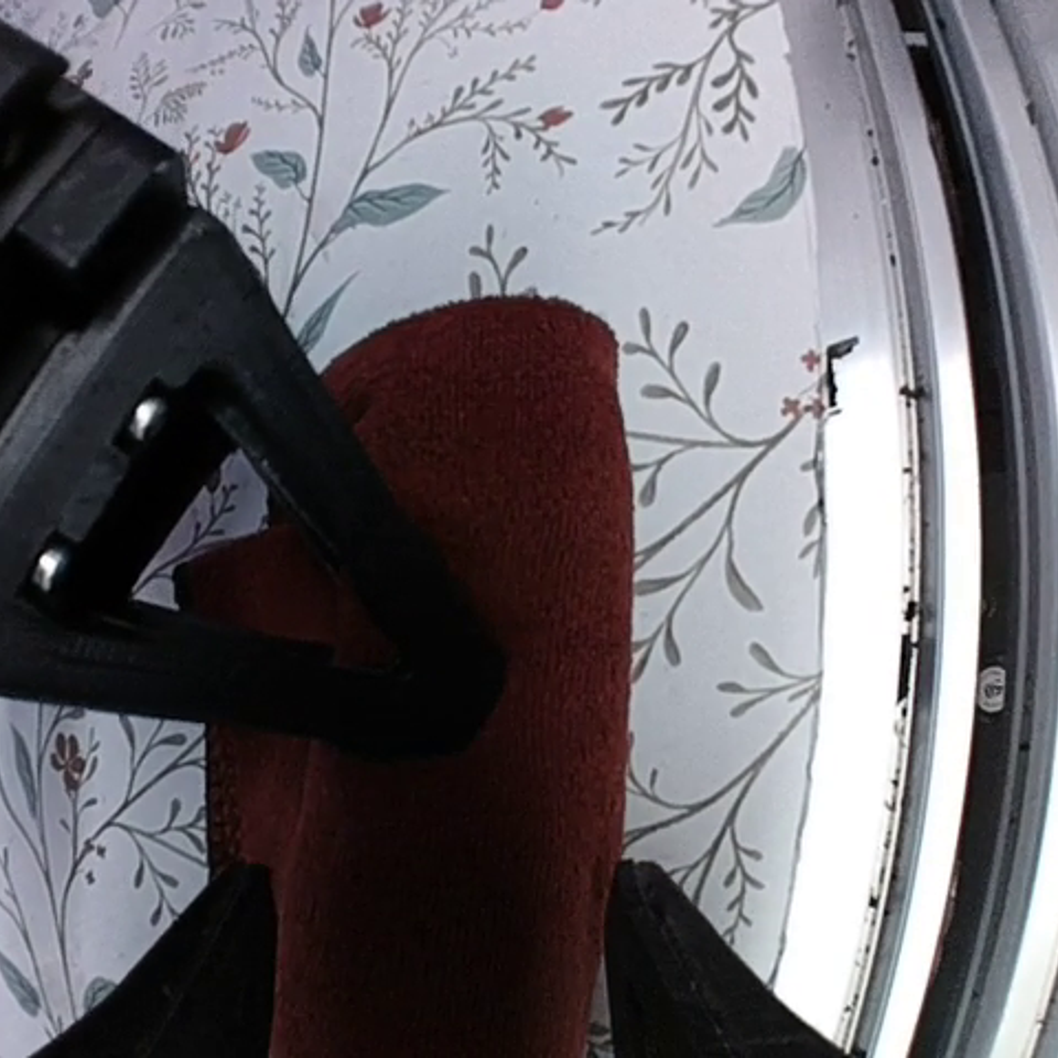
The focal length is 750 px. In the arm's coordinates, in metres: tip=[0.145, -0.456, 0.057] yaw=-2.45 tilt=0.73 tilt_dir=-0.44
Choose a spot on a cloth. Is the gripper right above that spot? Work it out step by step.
Cloth: pixel (441, 887)
Going straight down, the gripper lands at: (469, 877)
Error right in the image: about -0.005 m
Error up in the image: about -0.003 m
Image right, in the arm's axes = (cos(yaw), sin(yaw)) = (cos(-2.45), sin(-2.45)) = (-0.770, -0.638)
Image up, in the arm's axes = (-sin(yaw), cos(yaw)) = (0.638, -0.770)
Move = error right * image right + error up * image up = -0.005 * (-0.770, -0.638) + (-0.003) * (0.638, -0.770) = (0.002, 0.005) m
Target = tip + move = (0.145, -0.456) + (0.002, 0.005) = (0.147, -0.451) m
Length of the move = sqrt(0.002^2 + 0.005^2) = 0.005 m
Lined up (within 0.02 m)? 0.005 < 0.02, so yes
